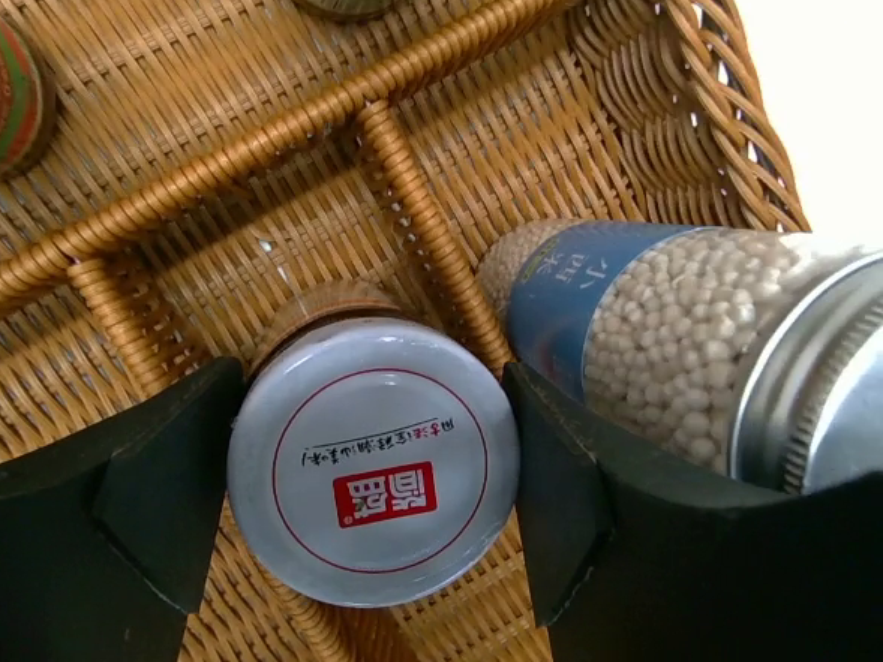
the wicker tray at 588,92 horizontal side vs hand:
right
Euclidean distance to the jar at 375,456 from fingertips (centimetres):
3.5
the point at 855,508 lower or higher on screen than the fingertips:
lower
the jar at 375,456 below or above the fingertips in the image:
below
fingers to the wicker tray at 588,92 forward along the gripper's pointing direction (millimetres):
116
